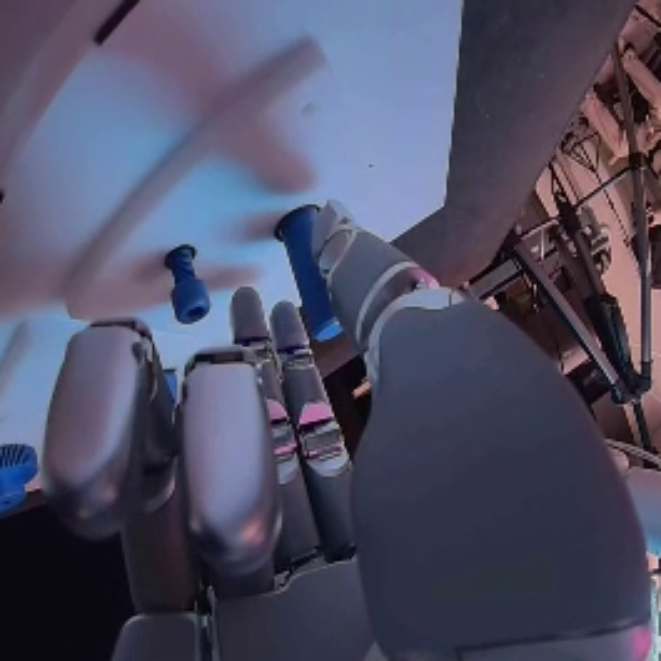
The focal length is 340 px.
Q1. Quick sanity check: the surface at x=432, y=91 more than 0.3 m out from the camera? Return JSON.
A1. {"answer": false}

Q2. Next: the surface at x=572, y=238 or the surface at x=305, y=18, which is closer to the camera? Return JSON.
A2. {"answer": "surface at x=305, y=18"}

Q3. Check which of the surface at x=510, y=113 and the surface at x=512, y=183 is farther from the camera. Return JSON.
A3. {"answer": "surface at x=512, y=183"}

Q4. How far does the surface at x=245, y=98 lie from the point of view of this shot, in m? Return JSON.
A4. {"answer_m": 0.087}

Q5. distance from camera to the surface at x=357, y=56, in m? Return JSON.
A5. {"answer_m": 0.093}

